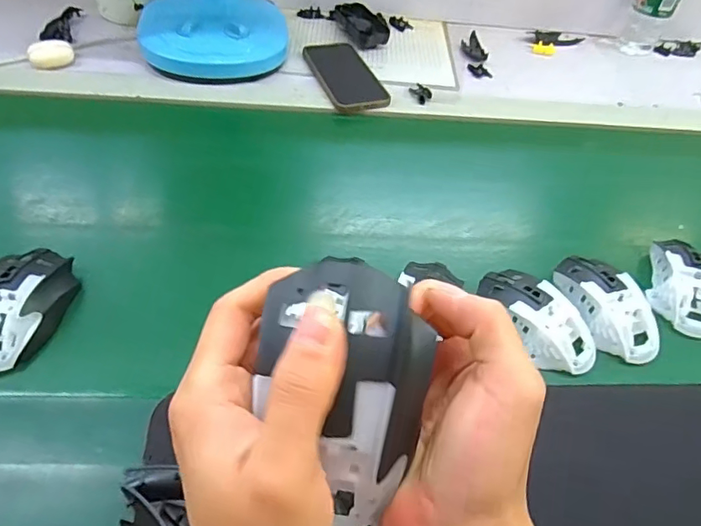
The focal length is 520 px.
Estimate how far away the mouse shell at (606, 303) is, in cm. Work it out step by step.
Edges: (575, 255), (647, 363)
Physical size across the view ≈ 11.9 cm
Size in the image = √((647 - 575)² + (363 - 255)²) = 130 px
Distance from the camera = focal length · physical size / size in the image = 520 · 11.9 / 130 = 47.6 cm
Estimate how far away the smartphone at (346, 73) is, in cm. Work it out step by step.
Edges: (303, 48), (389, 103)
Physical size across the view ≈ 14.4 cm
Size in the image = √((389 - 303)² + (103 - 48)²) = 102 px
Distance from the camera = focal length · physical size / size in the image = 520 · 14.4 / 102 = 73.4 cm
